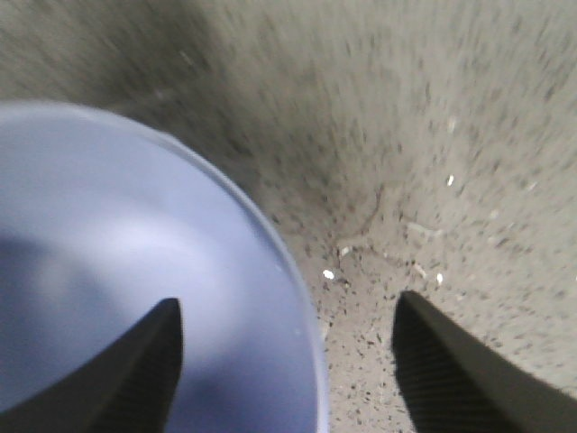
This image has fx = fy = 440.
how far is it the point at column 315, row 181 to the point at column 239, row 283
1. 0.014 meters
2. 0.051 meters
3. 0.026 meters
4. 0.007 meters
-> 2. 0.051 meters
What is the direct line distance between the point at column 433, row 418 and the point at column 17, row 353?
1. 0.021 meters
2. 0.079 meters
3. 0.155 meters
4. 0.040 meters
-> 3. 0.155 meters
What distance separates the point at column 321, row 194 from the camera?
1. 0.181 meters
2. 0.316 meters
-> 1. 0.181 meters
